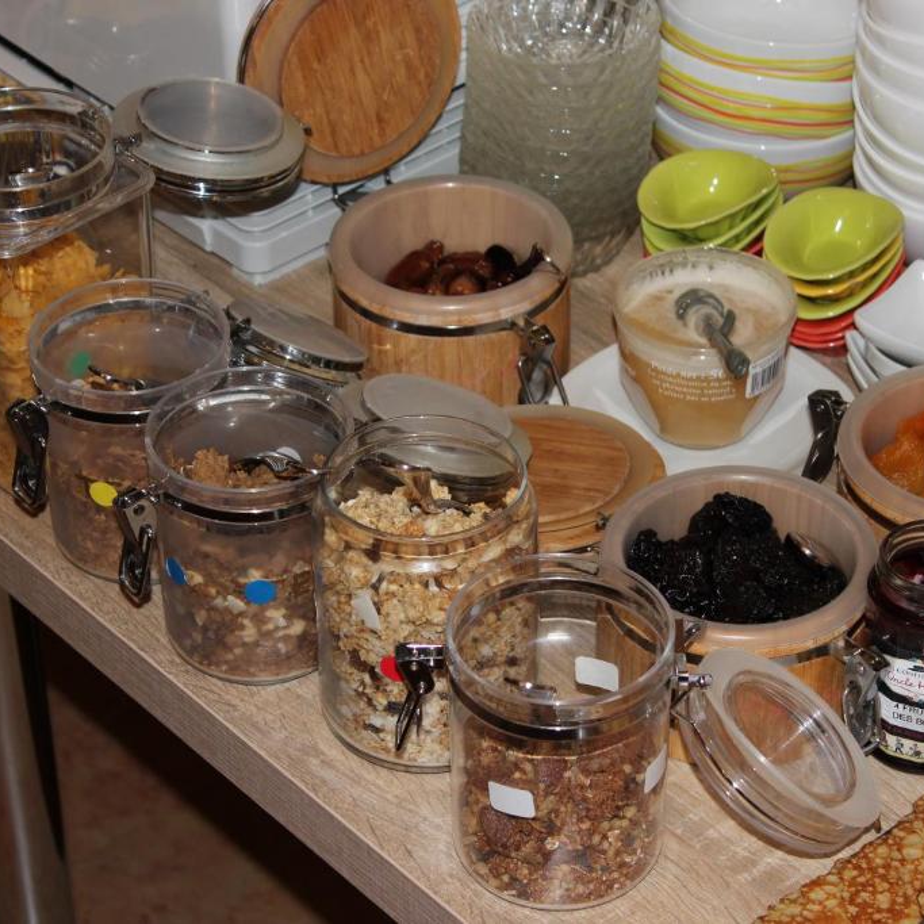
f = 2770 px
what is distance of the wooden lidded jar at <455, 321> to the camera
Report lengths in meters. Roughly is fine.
1.43

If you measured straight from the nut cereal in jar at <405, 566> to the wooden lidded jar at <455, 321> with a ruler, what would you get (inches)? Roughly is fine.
9

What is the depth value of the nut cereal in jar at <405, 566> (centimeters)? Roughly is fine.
124

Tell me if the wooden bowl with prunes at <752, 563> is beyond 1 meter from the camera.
Yes

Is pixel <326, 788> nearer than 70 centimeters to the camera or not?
No

